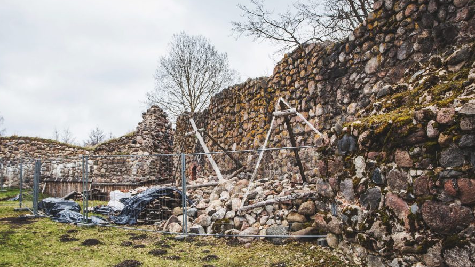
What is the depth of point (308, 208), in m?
4.934
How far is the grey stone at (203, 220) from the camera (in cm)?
587.5
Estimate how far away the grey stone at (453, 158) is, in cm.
244.7
